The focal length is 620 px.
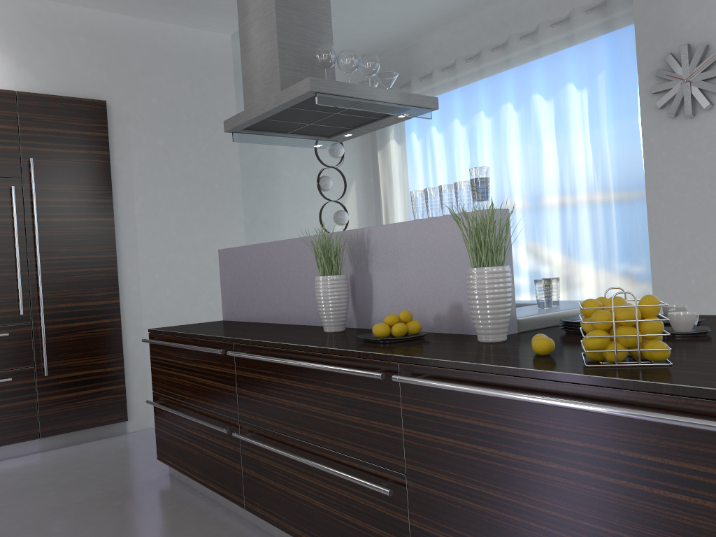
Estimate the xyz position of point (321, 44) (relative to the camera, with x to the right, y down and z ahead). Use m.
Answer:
(-0.21, -1.27, 3.51)

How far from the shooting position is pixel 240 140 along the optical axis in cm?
392

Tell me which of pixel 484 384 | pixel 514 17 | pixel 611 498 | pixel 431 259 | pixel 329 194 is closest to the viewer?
pixel 611 498

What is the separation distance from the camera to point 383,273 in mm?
2639

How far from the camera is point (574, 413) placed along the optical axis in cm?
140

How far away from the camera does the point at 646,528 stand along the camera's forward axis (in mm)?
1285

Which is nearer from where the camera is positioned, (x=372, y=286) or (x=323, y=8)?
(x=372, y=286)

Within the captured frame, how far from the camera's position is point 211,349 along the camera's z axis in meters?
2.82

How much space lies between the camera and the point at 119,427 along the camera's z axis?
464 centimetres

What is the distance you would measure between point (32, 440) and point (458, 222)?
3633mm

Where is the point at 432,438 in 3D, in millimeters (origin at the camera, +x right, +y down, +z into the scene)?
(213, 487, 1775)

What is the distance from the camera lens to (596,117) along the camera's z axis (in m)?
5.01

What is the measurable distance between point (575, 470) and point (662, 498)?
198 mm

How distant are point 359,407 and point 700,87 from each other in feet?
11.9

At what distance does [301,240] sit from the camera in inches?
123

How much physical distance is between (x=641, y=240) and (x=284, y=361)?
3.51m

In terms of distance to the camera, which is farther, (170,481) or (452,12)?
(452,12)

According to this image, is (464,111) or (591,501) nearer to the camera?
(591,501)

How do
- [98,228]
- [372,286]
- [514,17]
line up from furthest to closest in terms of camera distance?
[514,17]
[98,228]
[372,286]

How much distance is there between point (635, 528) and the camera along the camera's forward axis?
130 centimetres

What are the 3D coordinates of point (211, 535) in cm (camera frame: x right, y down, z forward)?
(-64, 117, 271)

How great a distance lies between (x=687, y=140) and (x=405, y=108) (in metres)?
2.23

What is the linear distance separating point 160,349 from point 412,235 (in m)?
1.75
